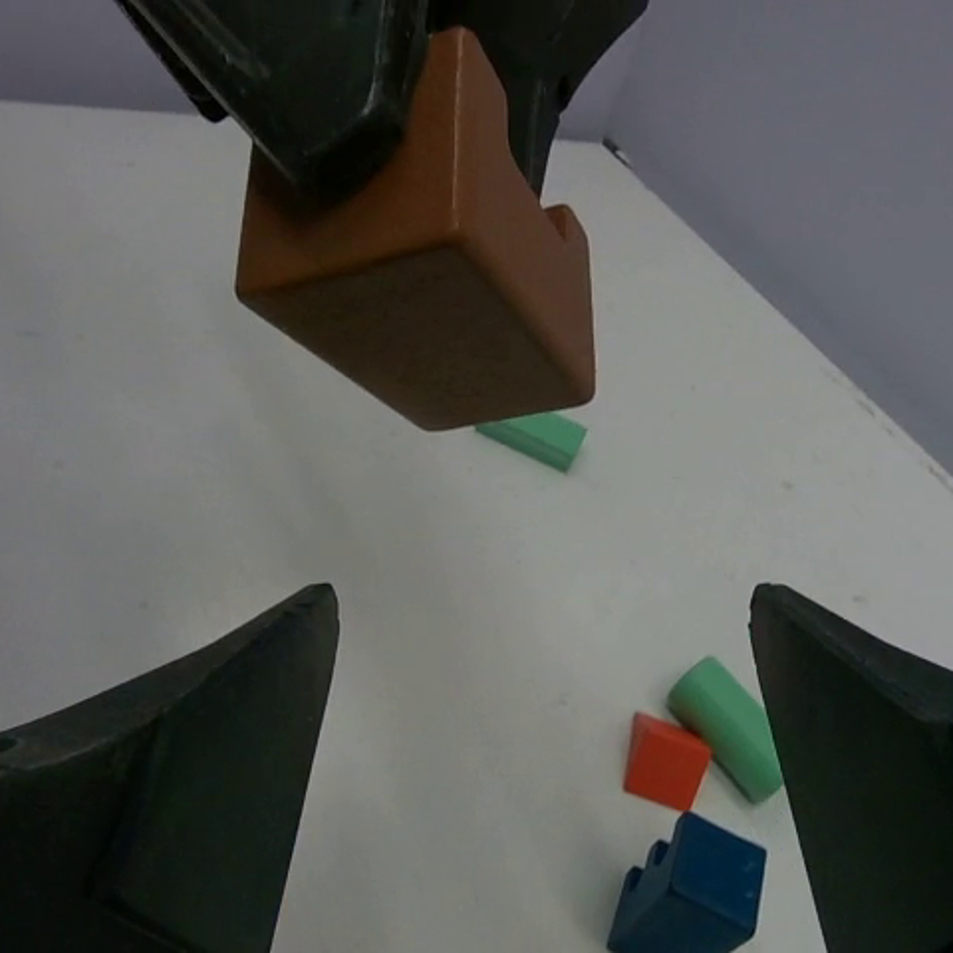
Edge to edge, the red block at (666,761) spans 1.3 inches.
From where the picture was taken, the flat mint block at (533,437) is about 16.9 inches away.
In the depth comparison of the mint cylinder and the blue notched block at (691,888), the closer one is the blue notched block.
